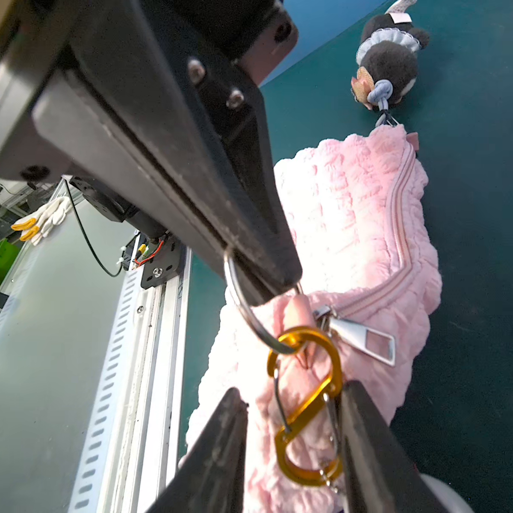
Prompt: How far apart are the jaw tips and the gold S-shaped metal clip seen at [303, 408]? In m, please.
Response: 0.006

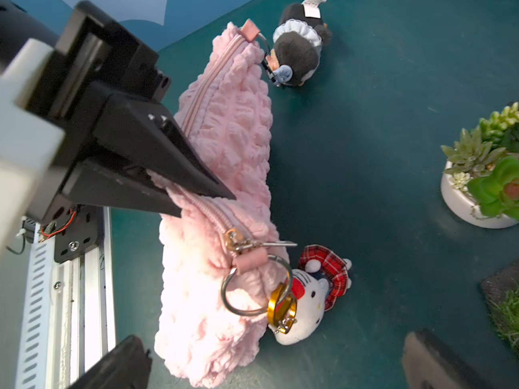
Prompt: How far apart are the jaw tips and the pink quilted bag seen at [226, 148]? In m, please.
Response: 0.151

